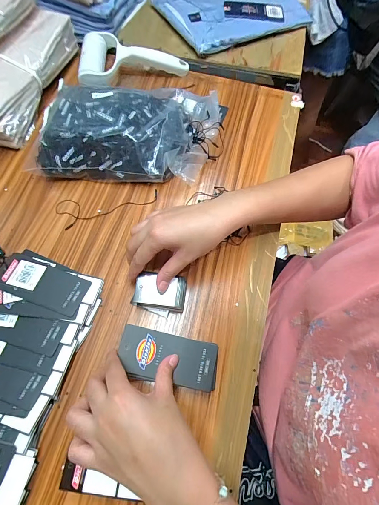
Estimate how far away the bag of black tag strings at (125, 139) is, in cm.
41.1
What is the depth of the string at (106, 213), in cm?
39.6
